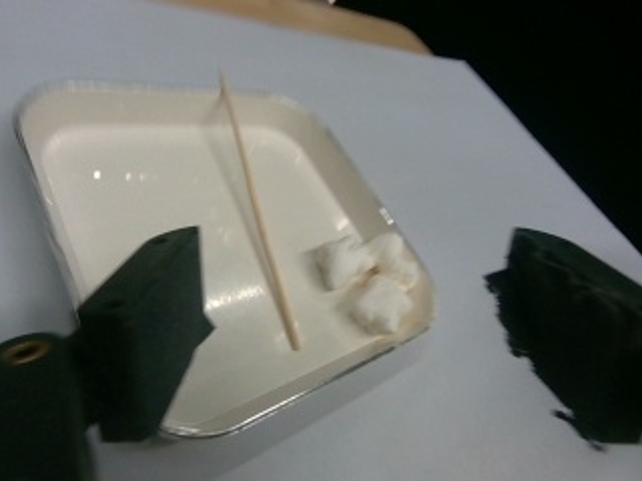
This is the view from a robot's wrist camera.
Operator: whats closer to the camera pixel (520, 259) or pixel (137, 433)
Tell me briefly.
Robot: Depth-wise, of pixel (520, 259) and pixel (137, 433), the nearer is pixel (137, 433).
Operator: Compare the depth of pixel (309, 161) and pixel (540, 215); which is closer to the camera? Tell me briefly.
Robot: Comparing pixel (309, 161) and pixel (540, 215), the smaller distance from the camera belongs to pixel (309, 161).
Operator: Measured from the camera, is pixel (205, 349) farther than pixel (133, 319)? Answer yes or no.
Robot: Yes
